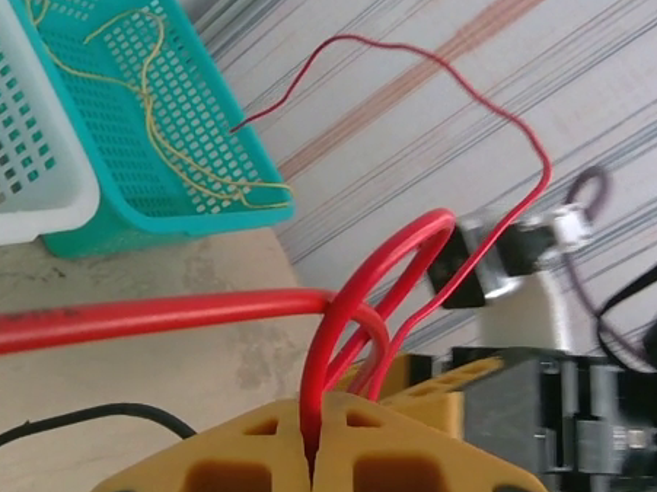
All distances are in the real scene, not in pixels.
**Question:** Let me check the distance from the spot at (268, 373) to the spot at (220, 160).
**Answer:** I get 22.7 cm.

**Question:** Give me the range from the camera to the spot at (220, 160).
**Answer:** Close to 59.8 cm.

**Question:** how far between the spot at (267, 323) and the spot at (612, 72)
**Answer:** About 49.7 cm apart.

**Question:** Find the depth of the spot at (268, 373).
**Answer:** Somewhere near 58.7 cm.

**Question:** So how far is the spot at (163, 2) from the spot at (321, 93)?
**Answer:** The distance is about 26.3 cm.

**Question:** Of the spot at (128, 274) and the spot at (321, 93), which sits deeper in the scene?
**Answer:** The more distant is the spot at (321, 93).

**Question:** Does the gap between the lens and the spot at (163, 2) exceed 92 cm?
**Answer:** nope

